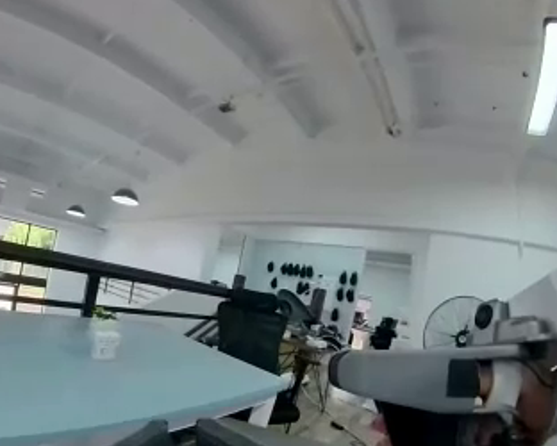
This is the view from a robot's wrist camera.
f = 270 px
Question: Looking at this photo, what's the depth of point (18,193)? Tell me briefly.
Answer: The camera's distance to point (18,193) comes out to 4.56 m.

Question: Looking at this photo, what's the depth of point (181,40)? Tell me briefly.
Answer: The camera's distance to point (181,40) comes out to 3.06 m.

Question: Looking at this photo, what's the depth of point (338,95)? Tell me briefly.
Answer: The camera's distance to point (338,95) comes out to 3.75 m.

